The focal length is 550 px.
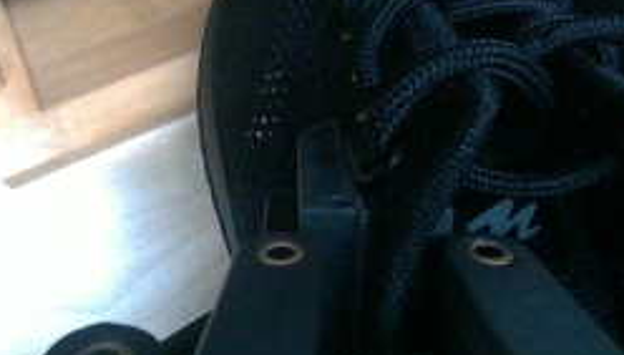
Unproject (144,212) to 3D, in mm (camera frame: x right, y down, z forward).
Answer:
(-61, 13, 198)

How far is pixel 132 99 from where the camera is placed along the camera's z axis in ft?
0.675

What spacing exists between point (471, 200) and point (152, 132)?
0.144m

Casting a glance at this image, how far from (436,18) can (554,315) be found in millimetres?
55

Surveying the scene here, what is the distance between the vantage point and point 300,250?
75mm

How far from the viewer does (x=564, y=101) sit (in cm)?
9.8

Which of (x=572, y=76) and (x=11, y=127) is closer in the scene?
(x=572, y=76)

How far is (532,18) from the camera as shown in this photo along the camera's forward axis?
0.324ft

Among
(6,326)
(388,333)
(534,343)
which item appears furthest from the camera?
(6,326)

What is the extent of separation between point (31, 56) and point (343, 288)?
187mm

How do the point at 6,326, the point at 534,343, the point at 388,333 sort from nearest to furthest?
the point at 534,343, the point at 388,333, the point at 6,326

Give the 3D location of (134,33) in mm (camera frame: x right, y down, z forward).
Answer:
(-73, -59, 221)

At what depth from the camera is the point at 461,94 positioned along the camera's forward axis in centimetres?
8.6

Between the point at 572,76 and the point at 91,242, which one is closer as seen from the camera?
the point at 572,76

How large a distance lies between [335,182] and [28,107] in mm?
163

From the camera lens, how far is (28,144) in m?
0.198

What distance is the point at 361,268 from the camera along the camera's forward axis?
8.5 cm

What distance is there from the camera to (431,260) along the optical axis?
0.267ft

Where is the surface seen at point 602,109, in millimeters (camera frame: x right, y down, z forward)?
(51, -12, 95)

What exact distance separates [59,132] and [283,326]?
169 millimetres

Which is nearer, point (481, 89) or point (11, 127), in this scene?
point (481, 89)

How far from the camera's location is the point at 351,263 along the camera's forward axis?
0.276 ft
